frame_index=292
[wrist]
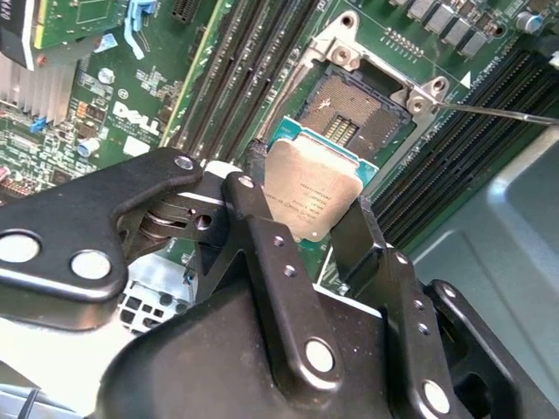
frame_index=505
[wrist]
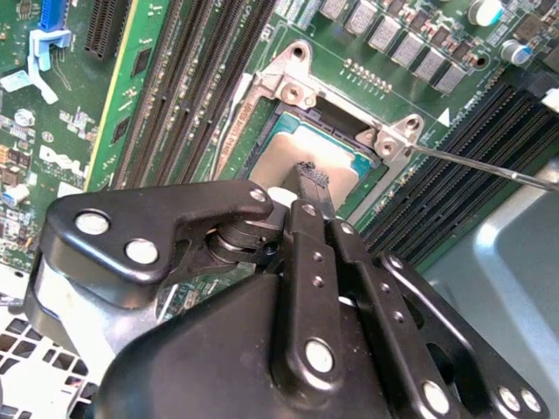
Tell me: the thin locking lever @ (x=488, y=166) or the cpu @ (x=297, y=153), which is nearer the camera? The thin locking lever
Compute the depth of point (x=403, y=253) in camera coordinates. 18.2 cm
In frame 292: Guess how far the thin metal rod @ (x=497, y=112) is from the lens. 13.6 cm
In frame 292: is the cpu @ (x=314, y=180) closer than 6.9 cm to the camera No
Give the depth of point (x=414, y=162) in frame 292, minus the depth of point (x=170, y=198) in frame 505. 10.4 cm
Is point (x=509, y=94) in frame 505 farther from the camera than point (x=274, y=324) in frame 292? Yes
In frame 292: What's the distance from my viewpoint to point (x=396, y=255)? 12.0 cm
